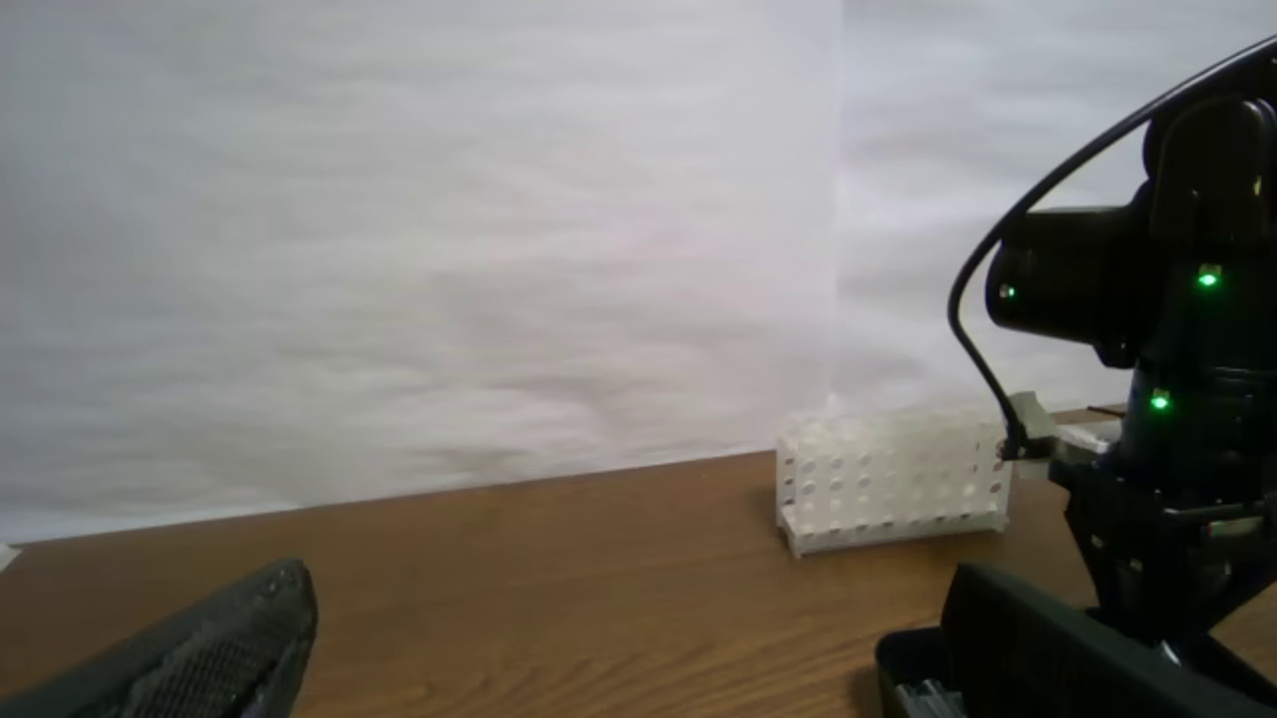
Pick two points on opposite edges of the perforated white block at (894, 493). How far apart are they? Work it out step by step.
Real span ~ 10.4 cm
Edge pixels: (884, 412), (900, 539)
Apparent span = sqrt((900 - 884)**2 + (539 - 412)**2) = 128 px
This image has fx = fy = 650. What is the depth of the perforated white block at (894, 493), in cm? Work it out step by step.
Depth = focal length * real span / apparent span = 650 * 10.4 / 128 = 52.8 cm
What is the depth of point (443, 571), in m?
0.536
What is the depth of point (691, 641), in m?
0.439
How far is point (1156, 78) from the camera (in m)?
0.617
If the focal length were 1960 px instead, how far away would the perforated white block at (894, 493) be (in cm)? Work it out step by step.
Depth = focal length * real span / apparent span = 1960 * 10.4 / 128 = 159.2 cm
